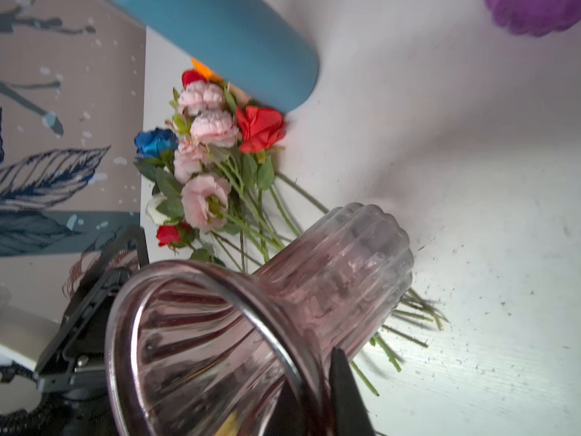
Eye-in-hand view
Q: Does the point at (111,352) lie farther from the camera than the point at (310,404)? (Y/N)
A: Y
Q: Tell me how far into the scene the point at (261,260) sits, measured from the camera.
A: 41.4 cm
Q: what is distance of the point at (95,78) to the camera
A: 62.7 cm
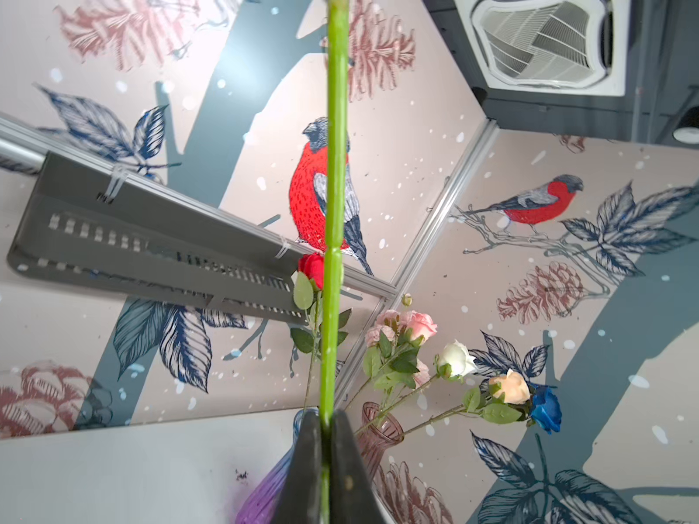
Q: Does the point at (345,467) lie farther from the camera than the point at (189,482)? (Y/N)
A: N
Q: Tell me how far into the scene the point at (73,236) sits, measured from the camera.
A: 24.8 cm
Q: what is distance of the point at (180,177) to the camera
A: 43.8 cm
